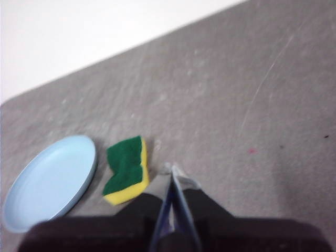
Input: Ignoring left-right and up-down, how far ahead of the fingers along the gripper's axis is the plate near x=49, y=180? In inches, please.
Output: 11.0 in.
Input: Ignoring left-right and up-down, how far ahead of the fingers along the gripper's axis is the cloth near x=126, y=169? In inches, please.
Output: 7.4 in.
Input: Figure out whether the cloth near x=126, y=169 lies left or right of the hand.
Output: I'm going with left.
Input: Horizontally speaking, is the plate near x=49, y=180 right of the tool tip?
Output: nope
